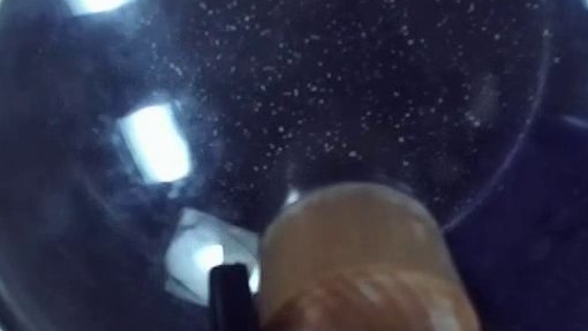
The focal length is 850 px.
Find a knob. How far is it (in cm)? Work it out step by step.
Pixel: (367, 309)
Opposite edges: (262, 325), (463, 283)
Size in pixels = √((463 - 262)² + (325 - 283)²) = 205 px
Actual size ≈ 3.5 cm
Depth = focal length · actual size / size in pixels = 850 · 3.5 / 205 = 14.5 cm
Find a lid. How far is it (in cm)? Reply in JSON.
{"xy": [378, 32], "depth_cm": 17.5}
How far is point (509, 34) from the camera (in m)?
0.175
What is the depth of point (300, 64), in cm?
17.8
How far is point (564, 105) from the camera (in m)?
0.181
